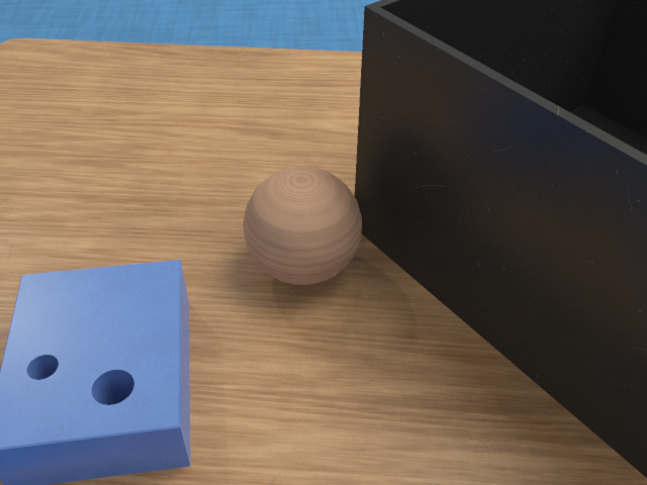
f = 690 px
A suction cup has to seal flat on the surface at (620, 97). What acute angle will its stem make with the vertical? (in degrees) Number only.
90
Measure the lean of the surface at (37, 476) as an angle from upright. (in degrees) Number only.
0
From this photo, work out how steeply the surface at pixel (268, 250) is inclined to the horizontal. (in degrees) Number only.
77
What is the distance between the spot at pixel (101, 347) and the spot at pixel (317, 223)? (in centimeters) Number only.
9.0
